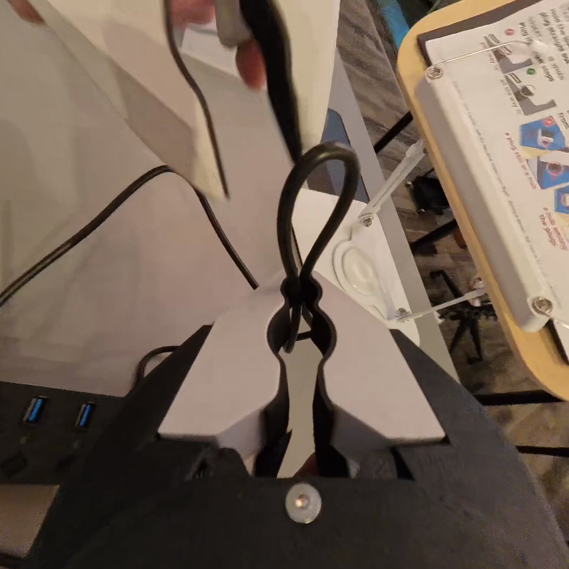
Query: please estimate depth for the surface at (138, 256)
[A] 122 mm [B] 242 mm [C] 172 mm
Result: [B]
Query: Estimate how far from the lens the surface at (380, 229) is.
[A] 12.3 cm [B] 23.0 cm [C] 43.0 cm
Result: [C]
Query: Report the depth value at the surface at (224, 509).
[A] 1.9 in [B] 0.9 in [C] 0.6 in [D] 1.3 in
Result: [A]
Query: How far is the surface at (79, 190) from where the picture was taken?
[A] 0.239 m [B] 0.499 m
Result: [A]
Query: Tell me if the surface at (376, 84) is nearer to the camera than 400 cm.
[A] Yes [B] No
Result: [A]
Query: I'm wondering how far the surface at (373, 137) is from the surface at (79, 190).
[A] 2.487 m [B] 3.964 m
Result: [A]
